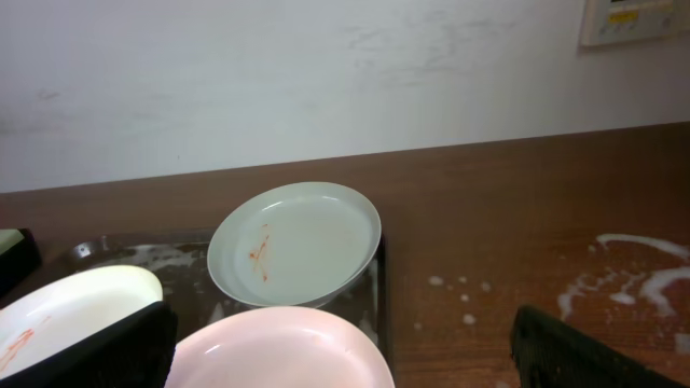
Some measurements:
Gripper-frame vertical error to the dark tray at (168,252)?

Down 6.9 in

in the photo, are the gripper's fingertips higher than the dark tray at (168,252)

No

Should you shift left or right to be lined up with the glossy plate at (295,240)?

Left

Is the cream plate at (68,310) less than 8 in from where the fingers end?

No

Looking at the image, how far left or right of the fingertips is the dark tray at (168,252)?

Left 8.6 in

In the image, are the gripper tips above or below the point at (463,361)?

Above

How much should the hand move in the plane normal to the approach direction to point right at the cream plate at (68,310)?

Left 11.3 in, then down 7.5 in

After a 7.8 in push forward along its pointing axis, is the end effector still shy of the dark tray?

Yes

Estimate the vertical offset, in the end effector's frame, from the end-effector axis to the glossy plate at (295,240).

Down 5.7 in

